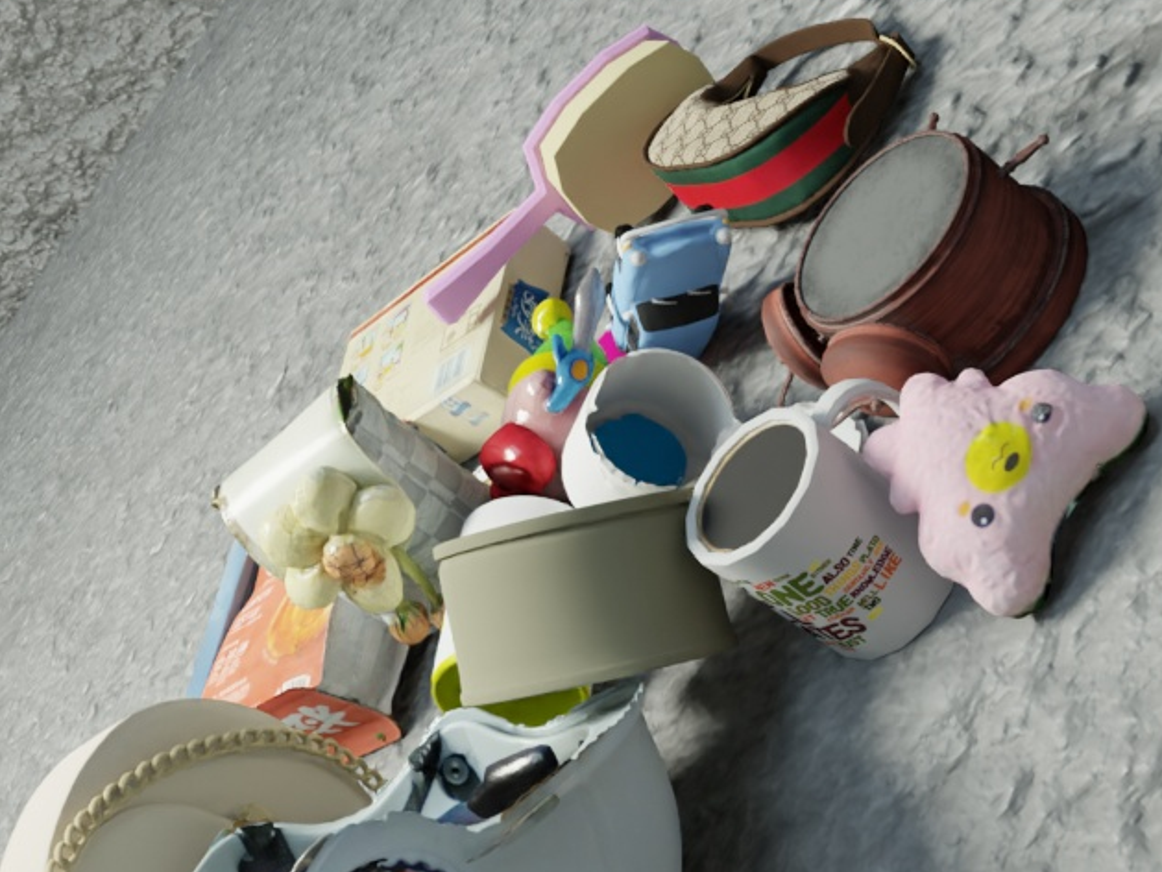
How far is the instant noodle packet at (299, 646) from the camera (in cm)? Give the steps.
Opposite edges: (198, 653), (401, 729)
Physical span parallel to the image plane ≈ 14.2 cm
Span in the image = √((401 - 198)² + (729 - 653)²) = 217 px
Focal length ≈ 1700 px
Distance = focal length · physical span / span in the image = 1700 · 14.2 / 217 = 111.2 cm
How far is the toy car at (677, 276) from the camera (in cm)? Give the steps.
Opposite edges: (691, 215), (691, 357)
Physical span parallel to the image plane ≈ 7.6 cm
Span in the image = 357 - 215 = 142 px
Distance = focal length · physical span / span in the image = 1700 · 7.6 / 142 = 91.0 cm
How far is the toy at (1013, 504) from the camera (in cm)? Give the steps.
Opposite edges: (1121, 385), (984, 610)
Physical span parallel to the image plane ≈ 10.4 cm
Span in the image = √((1121 - 984)² + (610 - 385)²) = 263 px
Distance = focal length · physical span / span in the image = 1700 · 10.4 / 263 = 67.2 cm
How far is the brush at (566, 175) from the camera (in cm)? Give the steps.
Opposite edges: (648, 27), (451, 322)
Physical span parallel to the image plane ≈ 22.4 cm
Span in the image = √((648 - 451)² + (322 - 27)²) = 355 px
Distance = focal length · physical span / span in the image = 1700 · 22.4 / 355 = 107.3 cm
